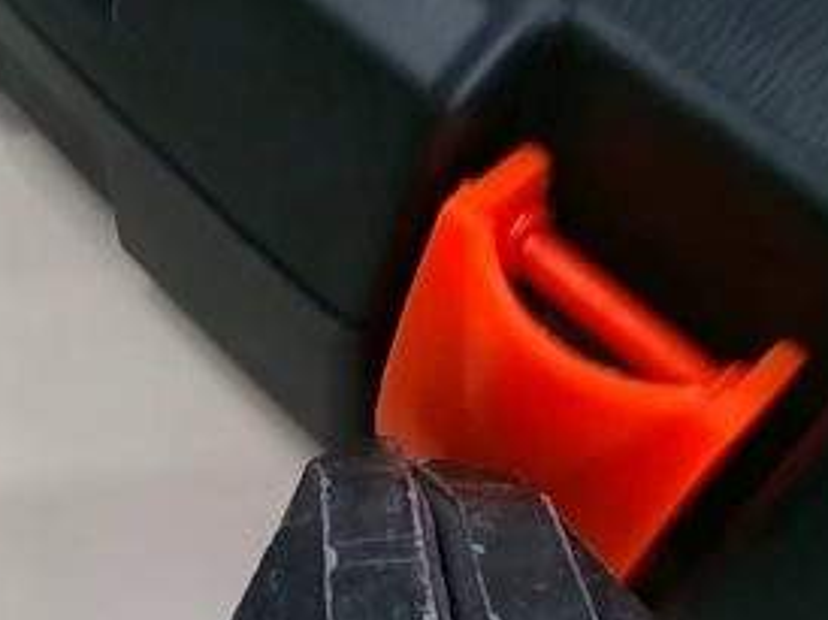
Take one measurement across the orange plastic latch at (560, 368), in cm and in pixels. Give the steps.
True span ≈ 2.7 cm
Opposite edges: (421, 262), (707, 480)
Span in the image = √((707 - 421)² + (480 - 262)²) = 360 px
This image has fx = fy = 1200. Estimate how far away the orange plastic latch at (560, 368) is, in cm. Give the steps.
Depth = focal length · true span / span in the image = 1200 · 2.7 / 360 = 9.0 cm
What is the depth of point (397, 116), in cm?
9.1
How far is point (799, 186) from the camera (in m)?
0.084
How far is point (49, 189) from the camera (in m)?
0.152
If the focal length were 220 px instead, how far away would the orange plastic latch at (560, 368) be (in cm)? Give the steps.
Depth = focal length · true span / span in the image = 220 · 2.7 / 360 = 1.6 cm
